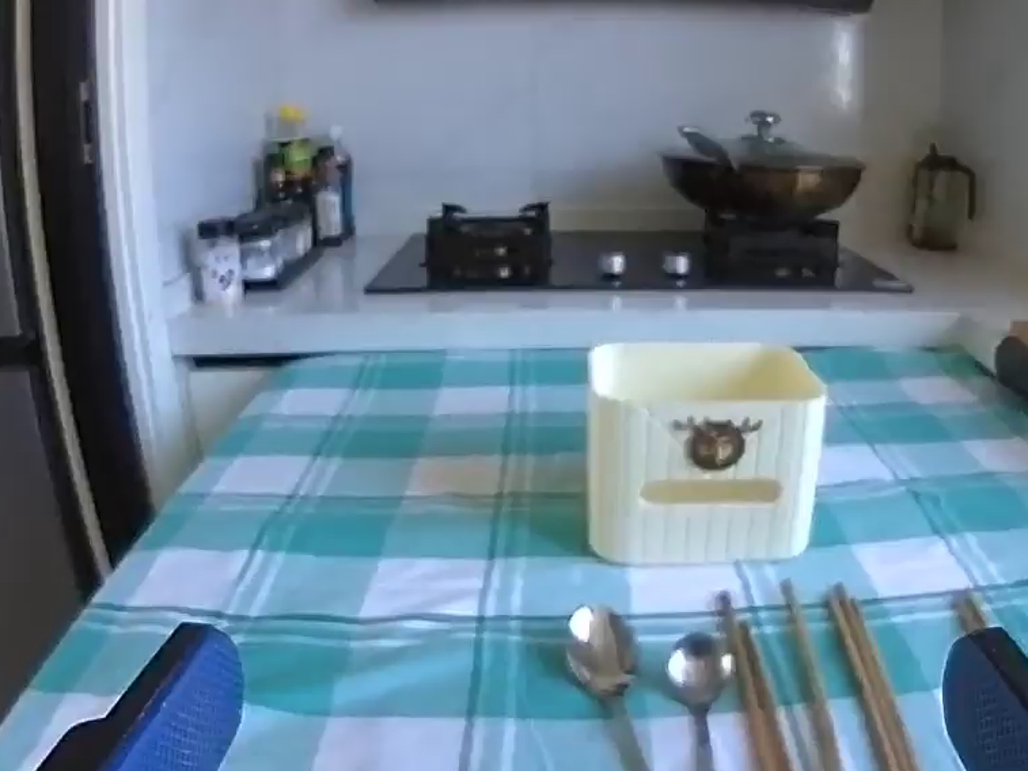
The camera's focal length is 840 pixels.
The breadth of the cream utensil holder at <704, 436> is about sixteen centimetres.
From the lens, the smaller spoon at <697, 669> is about forty-five centimetres away.
